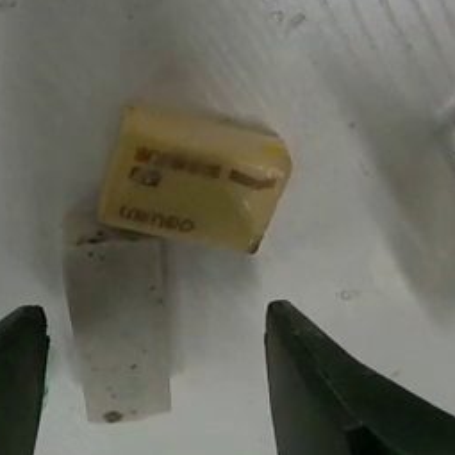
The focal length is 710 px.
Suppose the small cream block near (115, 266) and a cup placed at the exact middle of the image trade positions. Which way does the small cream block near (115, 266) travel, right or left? right
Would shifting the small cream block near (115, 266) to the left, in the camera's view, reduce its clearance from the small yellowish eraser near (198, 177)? no
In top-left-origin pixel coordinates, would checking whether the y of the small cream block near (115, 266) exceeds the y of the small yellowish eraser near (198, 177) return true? yes
